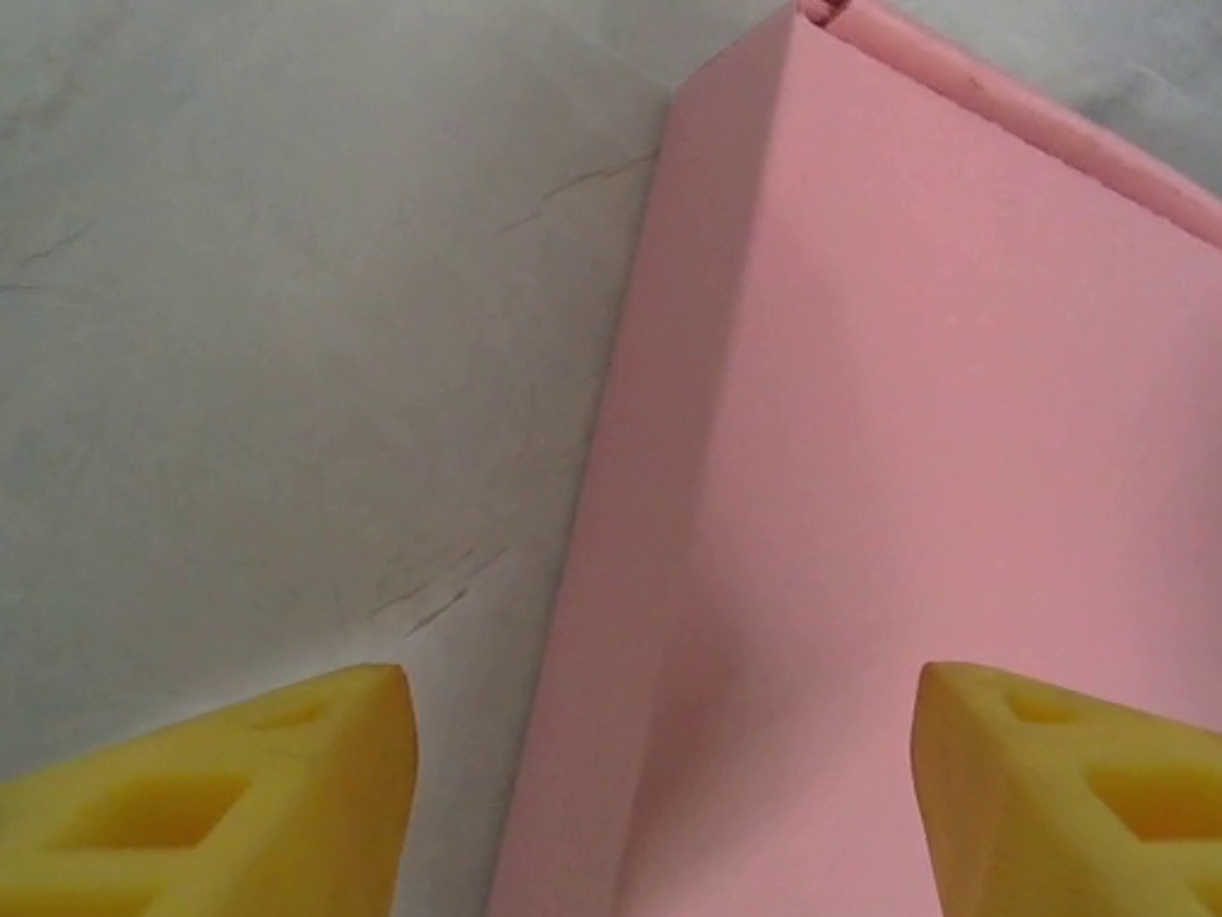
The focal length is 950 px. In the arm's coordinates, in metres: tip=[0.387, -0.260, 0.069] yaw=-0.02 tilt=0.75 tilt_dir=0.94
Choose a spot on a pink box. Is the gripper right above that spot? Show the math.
Pink box: at (965, 391)
Where the gripper would land: (589, 685)
Gap right in the picture ≈ 0.050 m
Gap up in the picture ≈ 0.035 m
Picture right, in the arm's axes = (cos(yaw), sin(yaw)) = (cos(-0.02), sin(-0.02)) = (1.000, -0.020)
Picture up, in the arm's axes = (-sin(yaw), cos(yaw)) = (0.020, 1.000)
Move = gap right * picture right + gap up * picture up = 0.050 * (1.000, -0.020) + 0.035 * (0.020, 1.000) = (0.051, 0.034) m
Goal = tip + move = (0.387, -0.260) + (0.051, 0.034) = (0.438, -0.226) m
Distance to move = sqrt(0.051^2 + 0.034^2) = 0.061 m
Lined up (within 0.02 m)? 0.061 >= 0.02, so no
